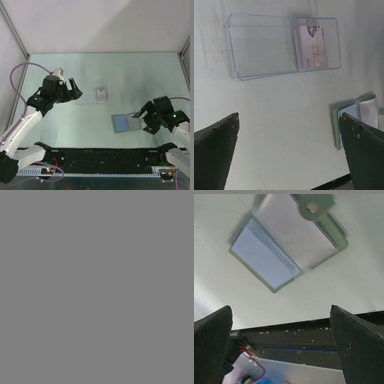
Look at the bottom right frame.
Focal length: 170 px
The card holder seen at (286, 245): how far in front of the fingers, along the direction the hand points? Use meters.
Roughly 0.104m ahead of the tips.
